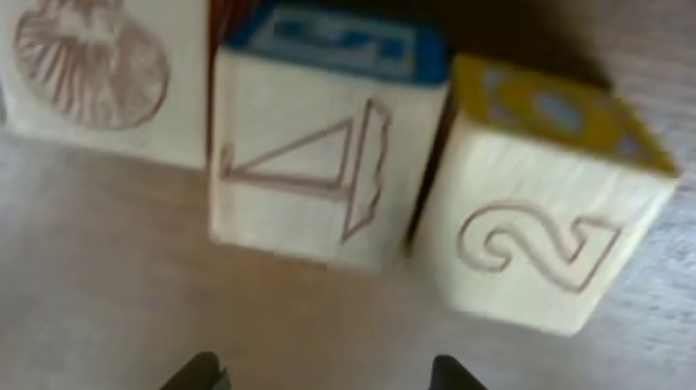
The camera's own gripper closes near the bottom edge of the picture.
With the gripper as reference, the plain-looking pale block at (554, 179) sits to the right.
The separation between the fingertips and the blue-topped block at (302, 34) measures 2.3in.
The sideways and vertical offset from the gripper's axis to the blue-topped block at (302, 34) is 0.1in to the left and 2.3in up.
